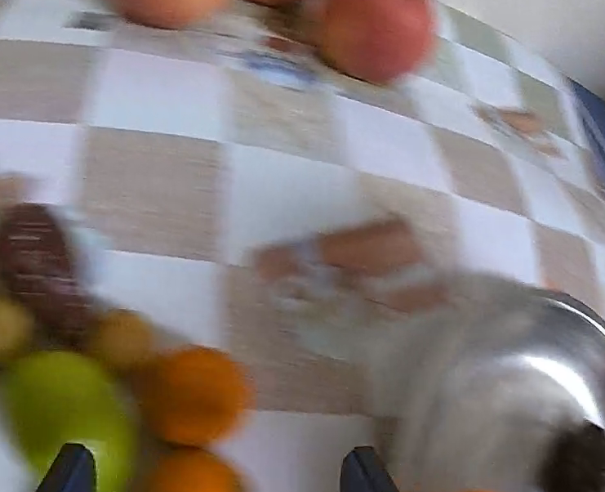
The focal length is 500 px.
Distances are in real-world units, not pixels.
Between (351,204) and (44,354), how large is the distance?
0.16m

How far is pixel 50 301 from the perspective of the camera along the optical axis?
15.5 centimetres

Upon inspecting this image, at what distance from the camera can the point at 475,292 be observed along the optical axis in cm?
25.7

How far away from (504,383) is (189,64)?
236 mm

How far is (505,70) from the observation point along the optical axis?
0.41 metres

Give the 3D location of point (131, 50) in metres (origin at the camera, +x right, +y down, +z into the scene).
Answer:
(-0.088, -0.109, 0.248)

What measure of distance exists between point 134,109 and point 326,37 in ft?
0.44

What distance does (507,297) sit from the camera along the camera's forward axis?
22.6 cm

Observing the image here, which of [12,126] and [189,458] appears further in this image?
[12,126]

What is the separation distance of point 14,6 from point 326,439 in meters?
0.29

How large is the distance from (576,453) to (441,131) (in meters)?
0.21

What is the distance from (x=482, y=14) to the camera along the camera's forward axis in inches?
17.51

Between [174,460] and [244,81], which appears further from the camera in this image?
[244,81]

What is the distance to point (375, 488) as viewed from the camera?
9.0cm

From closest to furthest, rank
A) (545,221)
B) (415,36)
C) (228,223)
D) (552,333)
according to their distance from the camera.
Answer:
(228,223)
(552,333)
(415,36)
(545,221)

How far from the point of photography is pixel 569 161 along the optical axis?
1.302 feet

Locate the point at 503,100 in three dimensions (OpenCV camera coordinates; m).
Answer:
(0.173, -0.126, 0.391)

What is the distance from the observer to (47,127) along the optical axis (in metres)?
0.20

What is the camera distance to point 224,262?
0.21 metres

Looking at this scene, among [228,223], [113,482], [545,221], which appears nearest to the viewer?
[113,482]

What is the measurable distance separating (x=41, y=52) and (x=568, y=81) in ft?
1.72

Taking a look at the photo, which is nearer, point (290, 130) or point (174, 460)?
point (174, 460)

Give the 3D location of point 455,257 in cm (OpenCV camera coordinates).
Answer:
(8.2, 0.4, 26.0)
